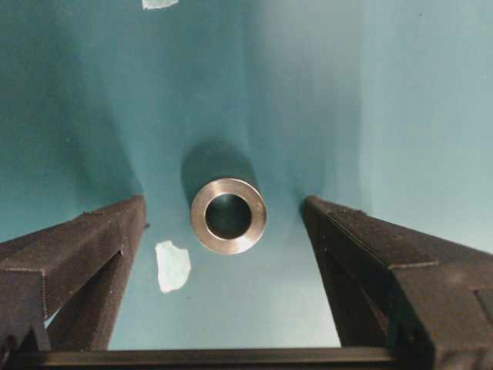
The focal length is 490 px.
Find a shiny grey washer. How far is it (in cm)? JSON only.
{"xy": [221, 186], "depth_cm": 14.9}
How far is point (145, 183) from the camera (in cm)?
15.4
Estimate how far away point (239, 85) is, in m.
0.148
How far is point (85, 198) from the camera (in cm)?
15.4
